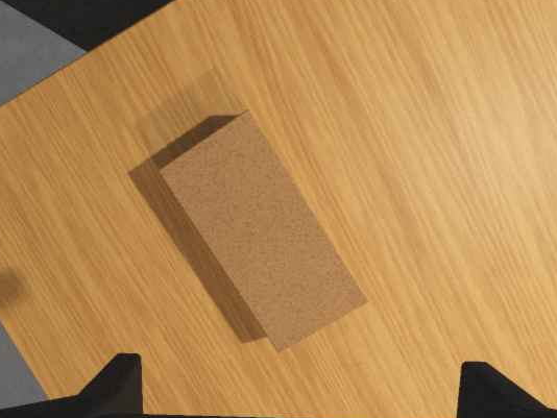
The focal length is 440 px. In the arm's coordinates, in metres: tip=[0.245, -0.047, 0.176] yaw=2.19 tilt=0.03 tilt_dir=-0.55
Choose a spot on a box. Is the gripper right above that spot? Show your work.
Box: at (263, 232)
Going straight down, the gripper lands at: (280, 240)
Gap right in the image ~ -0.013 m
Gap up in the image ~ 0.006 m
Image right, in the arm's axes = (cos(yaw), sin(yaw)) = (cos(2.19), sin(2.19)) = (-0.580, 0.814)
Image up, in the arm's axes = (-sin(yaw), cos(yaw)) = (-0.814, -0.580)
Move = gap right * image right + gap up * image up = -0.013 * (-0.580, 0.814) + 0.006 * (-0.814, -0.580) = (0.003, -0.014) m
Goal = tip + move = (0.245, -0.047) + (0.003, -0.014) = (0.248, -0.061) m
Length of the move = sqrt(0.003**2 + (-0.014)**2) = 0.014 m
Lined up (within 0.02 m)? 0.014 < 0.02, so yes
